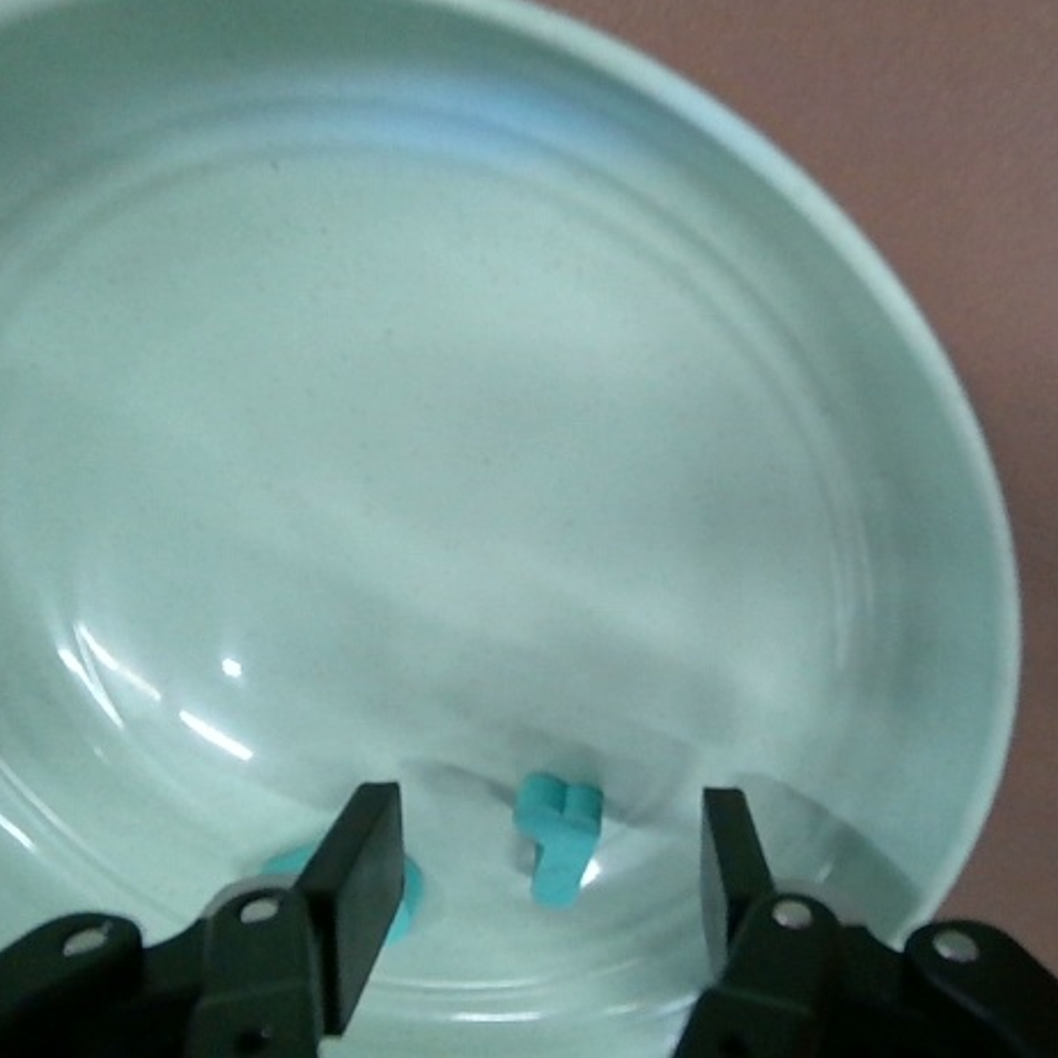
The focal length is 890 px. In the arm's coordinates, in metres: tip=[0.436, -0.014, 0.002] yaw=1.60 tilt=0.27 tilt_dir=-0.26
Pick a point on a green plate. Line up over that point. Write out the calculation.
Green plate: at (561, 370)
Spot straight below the gripper: (555, 833)
Gap right in the image ≈ 0.004 m
Gap up in the image ≈ 0.086 m
Image right, in the arm's axes = (cos(yaw), sin(yaw)) = (cos(1.60), sin(1.60)) = (-0.029, 1.000)
Image up, in the arm's axes = (-sin(yaw), cos(yaw)) = (-1.000, -0.029)
Move = gap right * image right + gap up * image up = 0.004 * (-0.029, 1.000) + 0.086 * (-1.000, -0.029) = (-0.086, 0.002) m
Goal = tip + move = (0.436, -0.014) + (-0.086, 0.002) = (0.350, -0.012) m
Length of the move = sqrt((-0.086)^2 + 0.002^2) = 0.086 m
Lined up already (within 0.02 m)? 0.086 >= 0.02, so no
